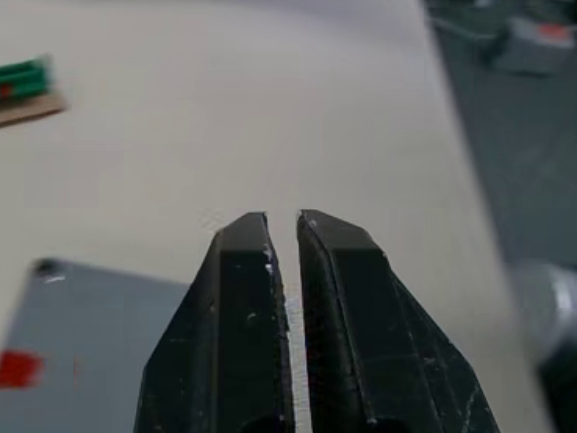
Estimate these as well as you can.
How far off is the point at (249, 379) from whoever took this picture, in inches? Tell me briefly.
2.5 inches from the camera.

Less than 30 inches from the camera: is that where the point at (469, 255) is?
Yes

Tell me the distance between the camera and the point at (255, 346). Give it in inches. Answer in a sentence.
The point at (255, 346) sits about 2.6 inches away.

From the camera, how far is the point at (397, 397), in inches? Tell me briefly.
Depth: 2.5 inches.

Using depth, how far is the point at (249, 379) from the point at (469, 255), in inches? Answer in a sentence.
I'd say 9.4 inches.

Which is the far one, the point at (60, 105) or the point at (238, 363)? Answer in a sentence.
I'd go with the point at (60, 105).

